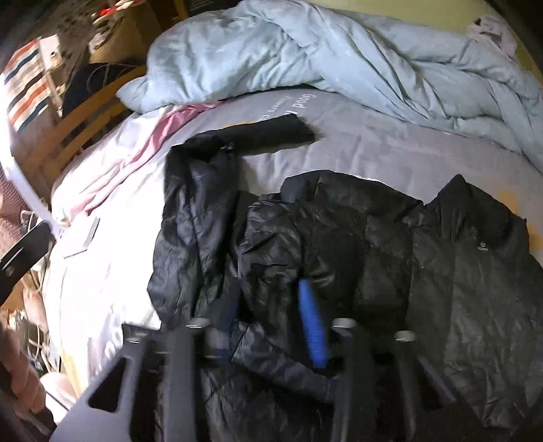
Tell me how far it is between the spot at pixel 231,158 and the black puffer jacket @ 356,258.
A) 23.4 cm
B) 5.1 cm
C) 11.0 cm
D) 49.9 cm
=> A) 23.4 cm
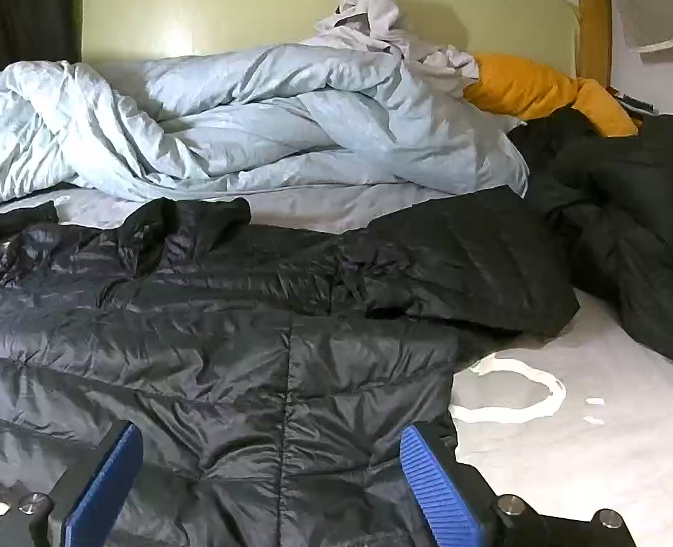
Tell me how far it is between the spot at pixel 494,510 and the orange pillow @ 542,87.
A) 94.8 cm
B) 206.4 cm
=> A) 94.8 cm
